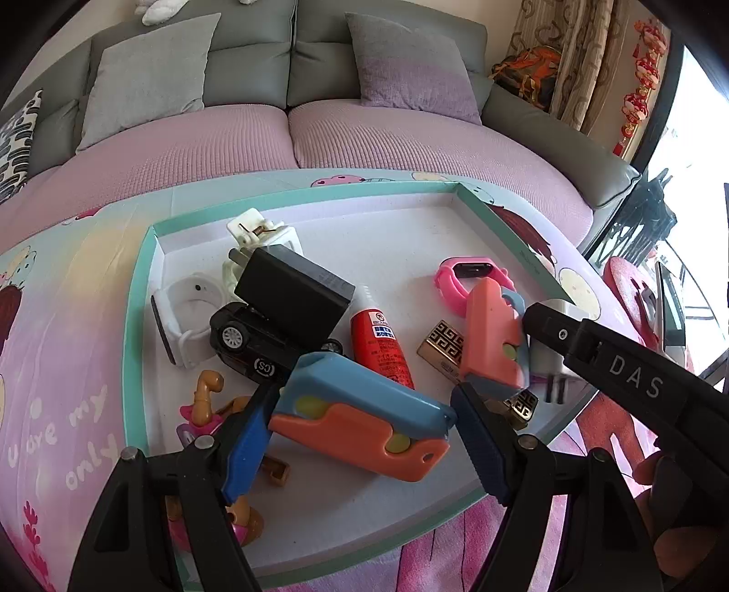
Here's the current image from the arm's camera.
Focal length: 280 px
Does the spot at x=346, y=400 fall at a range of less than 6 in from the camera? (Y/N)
Y.
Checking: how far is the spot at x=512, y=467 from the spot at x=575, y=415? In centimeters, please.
~10.2 cm
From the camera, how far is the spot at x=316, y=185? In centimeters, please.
That's 26.6 cm.
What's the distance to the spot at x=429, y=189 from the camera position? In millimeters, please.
The spot at x=429, y=189 sits about 251 mm away.
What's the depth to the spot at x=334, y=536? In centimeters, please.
About 10.0 cm from the camera.
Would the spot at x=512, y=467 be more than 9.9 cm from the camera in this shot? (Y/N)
N.
